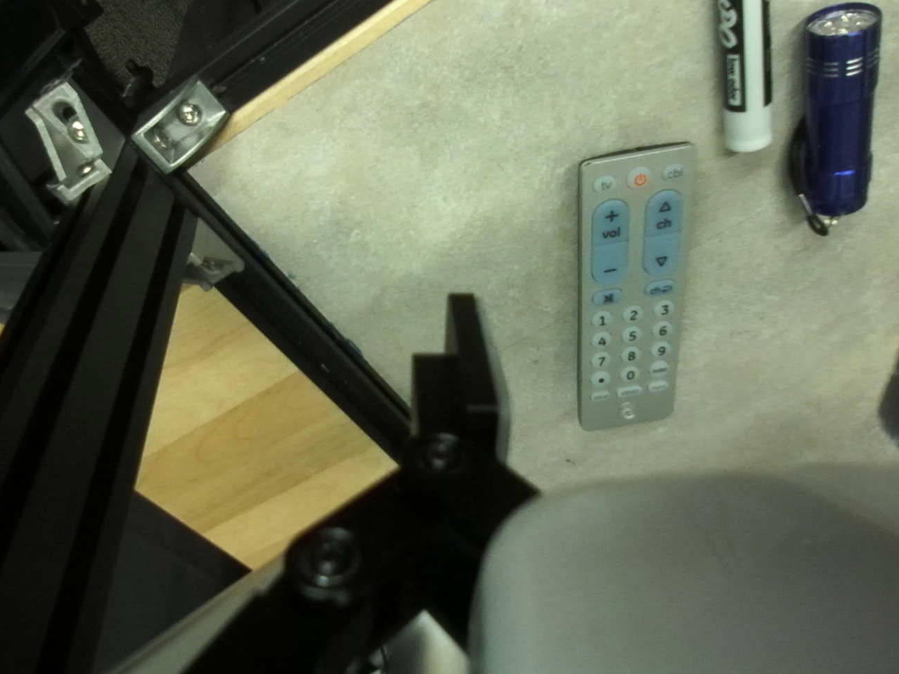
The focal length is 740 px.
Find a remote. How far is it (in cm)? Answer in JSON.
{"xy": [635, 184], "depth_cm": 30.8}
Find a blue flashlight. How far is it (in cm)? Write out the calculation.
Position in the image: (830, 145)
Edges: (824, 235), (842, 3)
Size in pixels = √((842 - 824)² + (235 - 3)²) = 233 px
Physical size ≈ 9.8 cm
Distance from the camera = focal length · physical size / size in pixels = 740 · 9.8 / 233 = 31.1 cm
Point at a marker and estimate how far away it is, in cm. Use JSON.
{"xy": [737, 46], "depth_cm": 28.1}
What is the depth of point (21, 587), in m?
0.147
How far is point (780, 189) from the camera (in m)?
0.341
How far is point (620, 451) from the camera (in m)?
0.440
